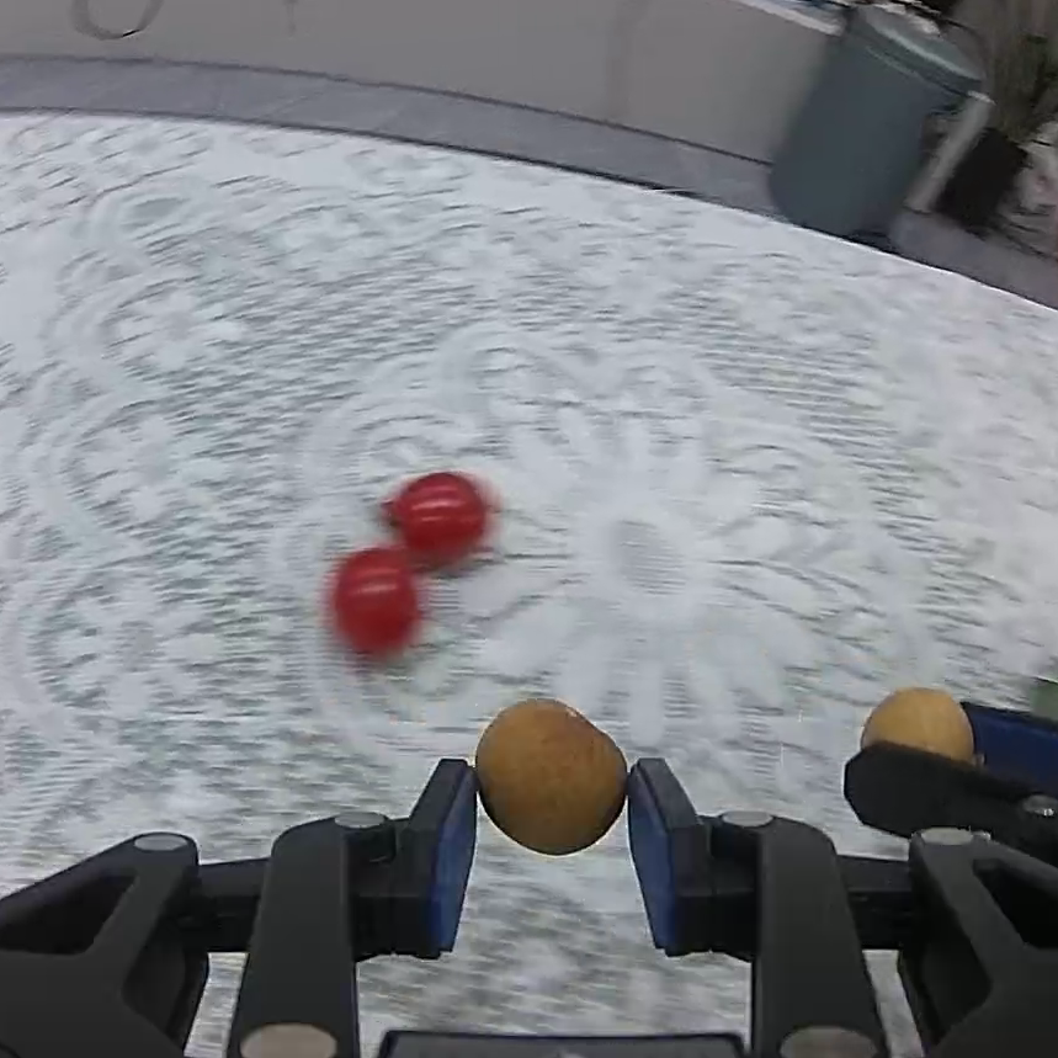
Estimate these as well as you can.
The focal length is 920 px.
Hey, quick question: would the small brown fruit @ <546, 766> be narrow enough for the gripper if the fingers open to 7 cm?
Yes.

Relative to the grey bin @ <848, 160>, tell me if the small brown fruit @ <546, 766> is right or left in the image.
Left.

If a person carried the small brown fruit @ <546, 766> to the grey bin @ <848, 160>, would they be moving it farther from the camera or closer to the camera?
Farther.

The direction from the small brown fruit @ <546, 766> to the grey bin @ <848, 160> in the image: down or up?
Up.

